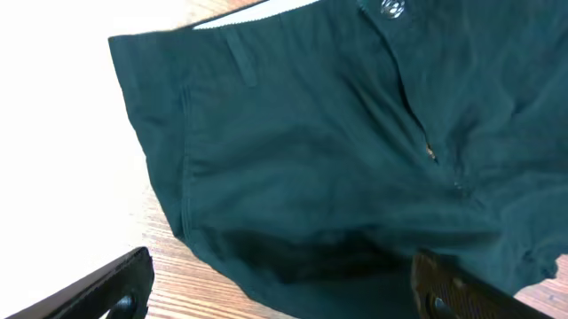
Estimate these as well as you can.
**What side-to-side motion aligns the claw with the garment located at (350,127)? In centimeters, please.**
6.1 cm right

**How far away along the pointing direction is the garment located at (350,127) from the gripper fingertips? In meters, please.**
Around 0.182 m

